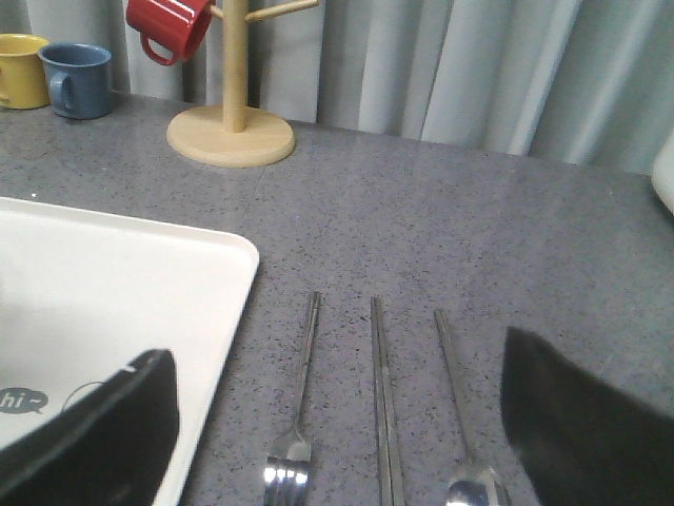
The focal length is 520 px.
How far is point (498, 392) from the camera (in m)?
0.365
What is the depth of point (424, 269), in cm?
46.7
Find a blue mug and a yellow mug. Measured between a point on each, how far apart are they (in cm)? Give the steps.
Blue mug: pixel (76, 67), depth ≈ 57.1 cm
Yellow mug: pixel (22, 74), depth ≈ 59.0 cm
Offset across the image ≈ 7.0 cm
Depth offset = 59.0 - 57.1 = 1.9 cm
Distance = √(offset across the image² + depth offset²) = √(7.0² + 1.9²) = 7.3 cm
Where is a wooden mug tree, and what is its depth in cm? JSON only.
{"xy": [233, 134], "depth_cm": 60.5}
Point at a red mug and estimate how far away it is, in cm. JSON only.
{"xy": [176, 23], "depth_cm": 51.9}
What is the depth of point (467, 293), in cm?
44.7
